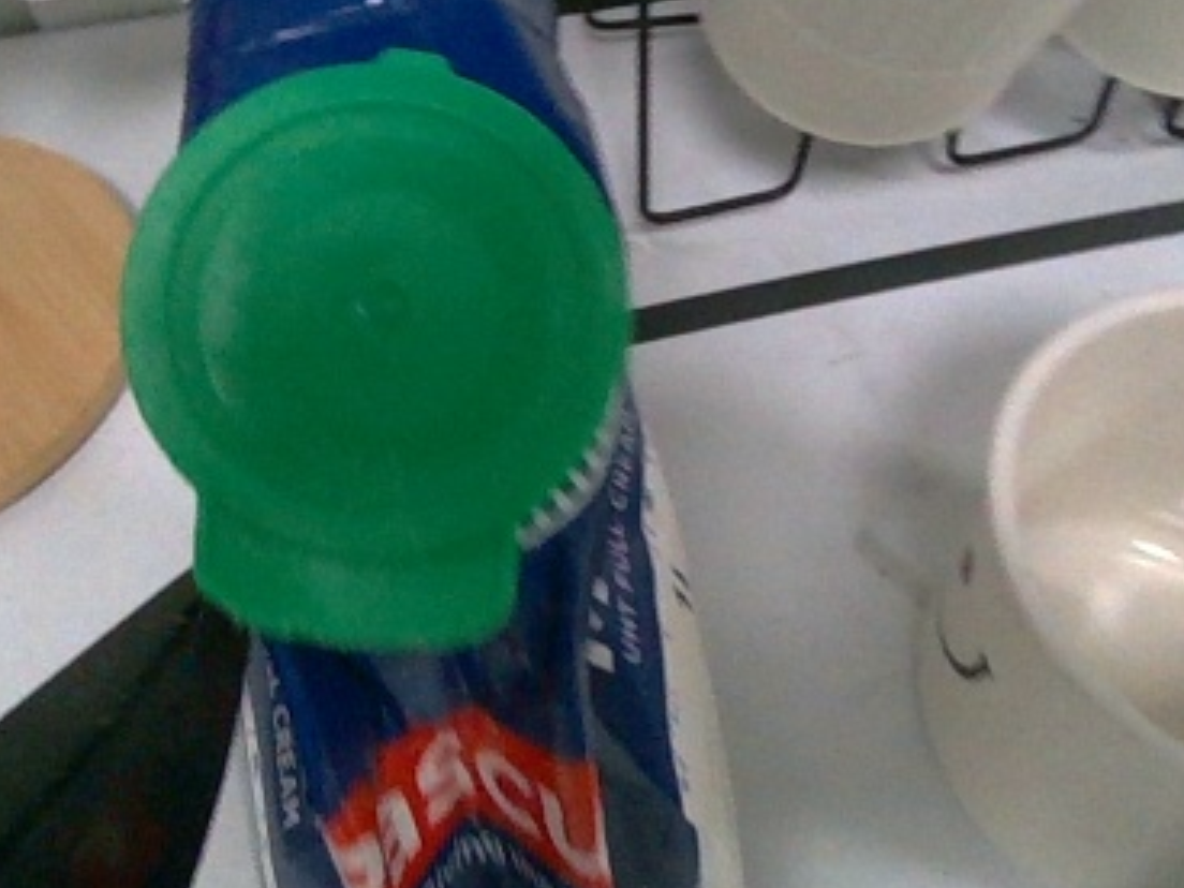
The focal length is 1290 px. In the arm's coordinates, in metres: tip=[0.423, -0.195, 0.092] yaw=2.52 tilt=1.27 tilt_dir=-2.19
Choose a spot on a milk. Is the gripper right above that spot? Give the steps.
Milk: at (481, 751)
Going straight down, the gripper lands: below the picture
Error right in the picture ~ -0.019 m
Error up in the picture ~ -0.016 m (as if seen from straight overhead; perspective puts the point's pixel above the landing spot)
Picture right, in the arm's axes = (cos(yaw), sin(yaw)) = (cos(2.52), sin(2.52)) = (-0.813, 0.582)
Picture up, in the arm's axes = (-sin(yaw), cos(yaw)) = (-0.582, -0.813)
Move = error right * picture right + error up * picture up = -0.019 * (-0.813, 0.582) + (-0.016) * (-0.582, -0.813) = (0.025, 0.002) m
Goal = tip + move = (0.423, -0.195) + (0.025, 0.002) = (0.448, -0.193) m
Distance to move = sqrt(0.025**2 + 0.002**2) = 0.025 m
Lined up (within 0.02 m)? 0.025 >= 0.02, so no
